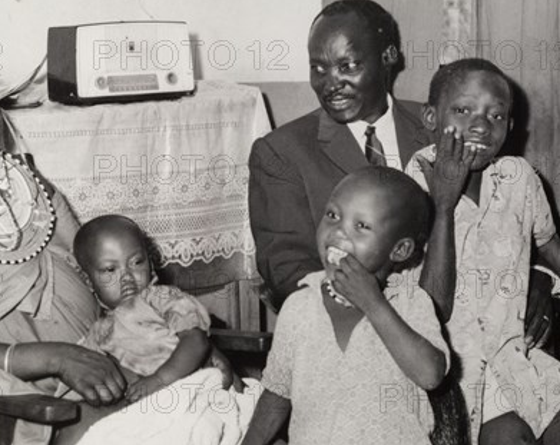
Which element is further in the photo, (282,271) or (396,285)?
(282,271)

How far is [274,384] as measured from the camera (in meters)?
2.20

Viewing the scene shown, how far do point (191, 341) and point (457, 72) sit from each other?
3.13 feet

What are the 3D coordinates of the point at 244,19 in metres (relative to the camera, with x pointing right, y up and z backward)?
(-0.16, 0.88, -4.20)

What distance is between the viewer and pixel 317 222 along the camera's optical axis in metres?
2.72

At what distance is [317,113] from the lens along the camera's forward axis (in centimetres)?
287

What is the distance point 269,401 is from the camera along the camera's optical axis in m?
2.22

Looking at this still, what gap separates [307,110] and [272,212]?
133 cm

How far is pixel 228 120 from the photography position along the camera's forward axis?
11.6ft

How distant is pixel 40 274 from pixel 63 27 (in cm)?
112

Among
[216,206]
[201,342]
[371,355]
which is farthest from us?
[216,206]

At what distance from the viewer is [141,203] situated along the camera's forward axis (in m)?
3.30

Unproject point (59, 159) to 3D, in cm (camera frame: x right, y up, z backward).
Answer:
(-72, 21, -314)

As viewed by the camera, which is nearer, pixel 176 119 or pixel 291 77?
pixel 176 119

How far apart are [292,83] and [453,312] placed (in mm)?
1862

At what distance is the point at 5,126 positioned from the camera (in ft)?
9.83

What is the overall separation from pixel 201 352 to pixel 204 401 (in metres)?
0.19

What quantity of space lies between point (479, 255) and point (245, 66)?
6.55 feet

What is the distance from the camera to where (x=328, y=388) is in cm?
208

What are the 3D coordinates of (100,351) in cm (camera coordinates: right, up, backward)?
(-46, -33, -246)

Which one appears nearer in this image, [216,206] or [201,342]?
[201,342]

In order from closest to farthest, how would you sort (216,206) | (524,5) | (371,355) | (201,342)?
1. (371,355)
2. (201,342)
3. (524,5)
4. (216,206)

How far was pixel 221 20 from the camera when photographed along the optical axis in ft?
13.8
